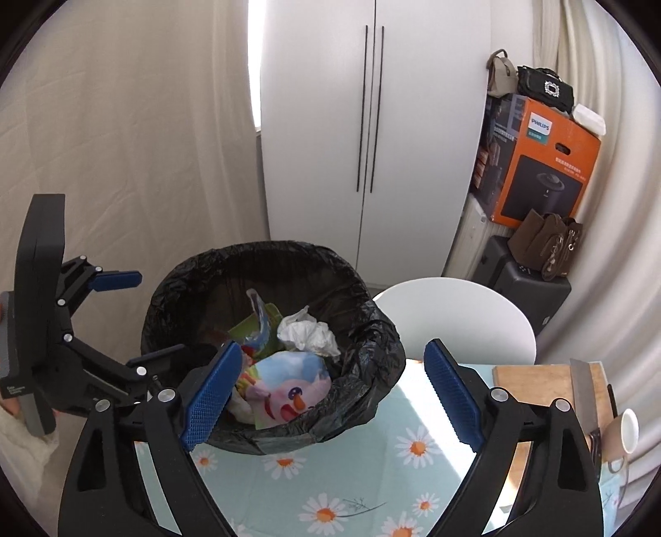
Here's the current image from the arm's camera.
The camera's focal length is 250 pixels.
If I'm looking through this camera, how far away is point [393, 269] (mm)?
1415 mm

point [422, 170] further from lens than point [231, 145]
yes

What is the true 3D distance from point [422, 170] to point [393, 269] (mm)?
593 mm

